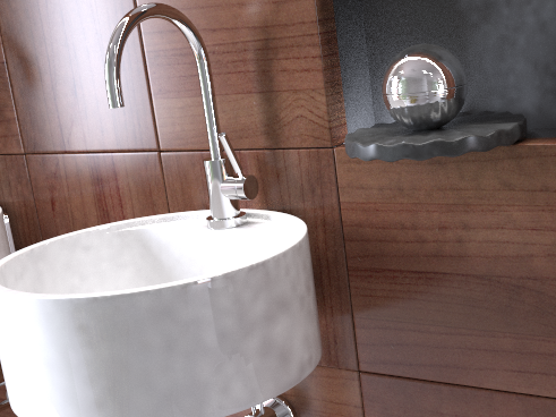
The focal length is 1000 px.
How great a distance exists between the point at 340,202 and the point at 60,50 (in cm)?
55

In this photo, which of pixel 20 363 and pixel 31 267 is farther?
pixel 31 267

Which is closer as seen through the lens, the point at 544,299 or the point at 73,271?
the point at 544,299

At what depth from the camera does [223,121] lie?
1438mm

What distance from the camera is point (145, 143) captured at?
60.7 inches

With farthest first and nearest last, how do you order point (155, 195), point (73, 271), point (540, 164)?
point (155, 195) > point (73, 271) > point (540, 164)

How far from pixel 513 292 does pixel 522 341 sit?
63 mm

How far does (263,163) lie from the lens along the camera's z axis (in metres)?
1.41

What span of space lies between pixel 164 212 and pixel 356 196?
1.17ft

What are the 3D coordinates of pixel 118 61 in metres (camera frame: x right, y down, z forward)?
(-0.19, -0.18, 1.23)

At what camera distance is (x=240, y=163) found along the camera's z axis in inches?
56.6

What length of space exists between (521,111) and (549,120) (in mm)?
39

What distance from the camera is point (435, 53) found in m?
1.19

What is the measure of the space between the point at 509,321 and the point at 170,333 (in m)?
0.43

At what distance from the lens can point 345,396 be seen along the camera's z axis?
1.42 metres

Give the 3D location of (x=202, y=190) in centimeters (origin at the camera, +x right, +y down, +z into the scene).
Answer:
(-11, -3, 149)

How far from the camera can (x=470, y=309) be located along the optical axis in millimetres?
1268

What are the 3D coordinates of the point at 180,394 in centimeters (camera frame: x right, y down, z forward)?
(-11, 21, 112)

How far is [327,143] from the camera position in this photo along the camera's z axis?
1.34 m

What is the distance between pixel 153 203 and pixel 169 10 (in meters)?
0.36

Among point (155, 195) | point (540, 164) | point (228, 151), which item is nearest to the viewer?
point (540, 164)

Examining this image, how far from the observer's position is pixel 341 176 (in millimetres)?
1339

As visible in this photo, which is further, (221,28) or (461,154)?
(221,28)
